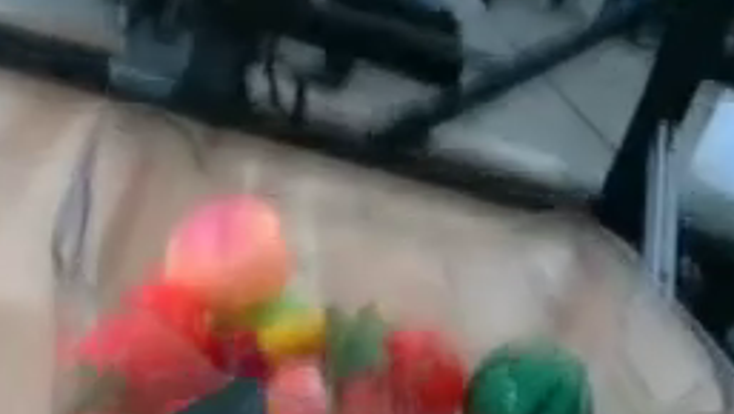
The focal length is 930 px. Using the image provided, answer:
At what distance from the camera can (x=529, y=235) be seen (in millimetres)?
653

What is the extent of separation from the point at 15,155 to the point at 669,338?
1.335ft

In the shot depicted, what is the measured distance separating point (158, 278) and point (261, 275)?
0.041 m

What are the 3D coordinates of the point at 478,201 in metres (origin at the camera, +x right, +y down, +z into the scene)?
(0.083, -0.004, 0.680)

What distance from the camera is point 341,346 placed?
0.381 metres

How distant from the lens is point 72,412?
0.344 metres

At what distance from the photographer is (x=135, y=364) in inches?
13.26

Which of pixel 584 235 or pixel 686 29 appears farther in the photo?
pixel 686 29

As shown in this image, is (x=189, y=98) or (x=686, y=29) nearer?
(x=189, y=98)

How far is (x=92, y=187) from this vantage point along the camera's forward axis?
1.754 ft

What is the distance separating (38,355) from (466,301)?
0.244m

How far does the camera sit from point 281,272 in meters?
0.394

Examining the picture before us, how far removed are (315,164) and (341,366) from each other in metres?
0.300

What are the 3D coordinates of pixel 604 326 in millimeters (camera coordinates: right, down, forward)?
(145, 74, 556)

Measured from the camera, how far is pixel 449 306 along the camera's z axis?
1.726ft

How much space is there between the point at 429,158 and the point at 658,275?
199 mm

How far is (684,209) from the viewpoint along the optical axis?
726mm

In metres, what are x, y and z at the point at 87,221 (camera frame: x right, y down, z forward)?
(-0.146, 0.008, 0.496)

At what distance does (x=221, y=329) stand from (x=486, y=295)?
0.725 feet

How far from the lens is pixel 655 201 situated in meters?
0.731
